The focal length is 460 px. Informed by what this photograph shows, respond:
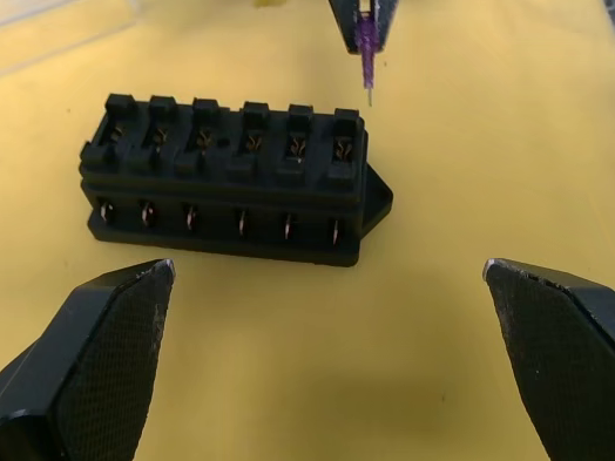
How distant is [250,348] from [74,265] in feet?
0.224

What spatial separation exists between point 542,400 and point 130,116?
0.136 meters

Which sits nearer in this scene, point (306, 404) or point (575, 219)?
point (306, 404)

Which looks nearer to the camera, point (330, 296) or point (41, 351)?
point (41, 351)

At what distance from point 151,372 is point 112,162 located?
0.077 m

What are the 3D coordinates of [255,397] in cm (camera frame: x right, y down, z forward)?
(-1.4, 4.6, 12.6)

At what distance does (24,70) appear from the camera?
19.4 cm

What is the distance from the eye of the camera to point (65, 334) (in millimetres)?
63

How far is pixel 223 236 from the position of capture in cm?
14.8

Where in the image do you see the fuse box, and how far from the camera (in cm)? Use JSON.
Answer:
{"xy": [227, 174], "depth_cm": 13.6}

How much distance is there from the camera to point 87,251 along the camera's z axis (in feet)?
0.512

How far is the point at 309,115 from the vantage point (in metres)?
0.143

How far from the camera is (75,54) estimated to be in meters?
0.201

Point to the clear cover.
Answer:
(29, 15)

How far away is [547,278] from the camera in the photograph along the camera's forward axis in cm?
8.2

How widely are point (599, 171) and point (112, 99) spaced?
171 mm

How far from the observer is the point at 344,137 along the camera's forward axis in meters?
0.144

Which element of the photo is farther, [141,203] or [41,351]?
[141,203]

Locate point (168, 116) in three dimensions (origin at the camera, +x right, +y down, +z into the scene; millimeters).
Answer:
(-45, -37, 146)
